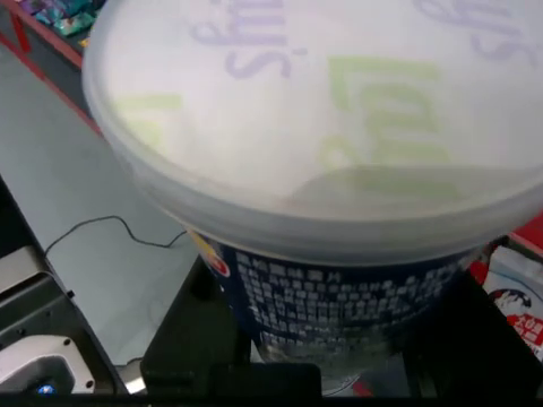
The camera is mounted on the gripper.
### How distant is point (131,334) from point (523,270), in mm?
1123 millimetres

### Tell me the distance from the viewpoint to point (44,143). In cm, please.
170.9 centimetres

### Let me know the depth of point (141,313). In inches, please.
49.9 inches

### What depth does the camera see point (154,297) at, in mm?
1291 millimetres

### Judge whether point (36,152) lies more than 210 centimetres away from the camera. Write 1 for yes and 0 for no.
0

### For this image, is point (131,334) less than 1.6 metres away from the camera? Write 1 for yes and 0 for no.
1

